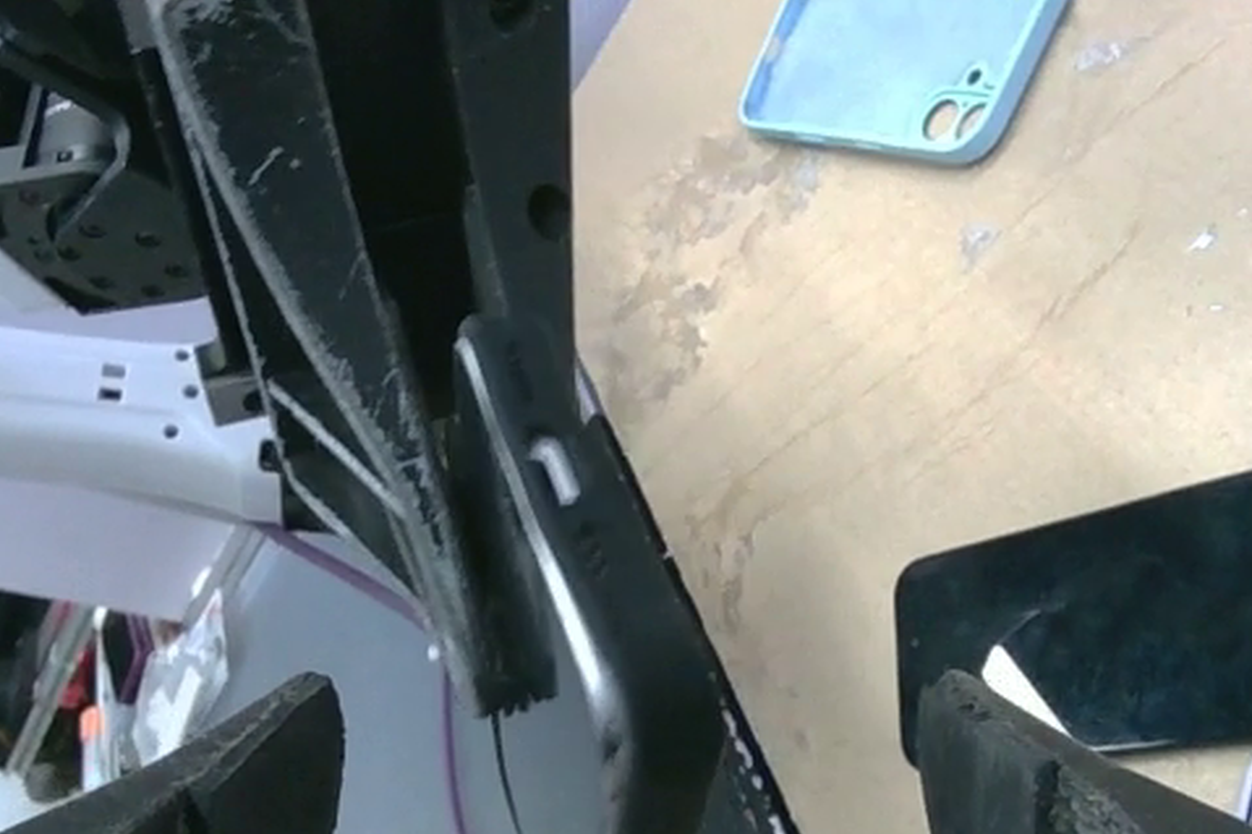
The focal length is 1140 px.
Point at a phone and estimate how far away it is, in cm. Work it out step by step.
Pixel: (1187, 620)
Opposite edges: (1140, 501), (1166, 745)
Apparent size = √((1166 − 1140)² + (745 − 501)²) = 245 px
Real size ≈ 6.8 cm
Distance = focal length × real size ÷ apparent size = 1140 × 6.8 ÷ 245 = 31.6 cm
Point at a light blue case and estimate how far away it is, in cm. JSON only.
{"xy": [910, 32], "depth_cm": 44.2}
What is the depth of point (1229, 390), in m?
0.31
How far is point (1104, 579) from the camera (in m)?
0.32
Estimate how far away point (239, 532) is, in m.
0.95
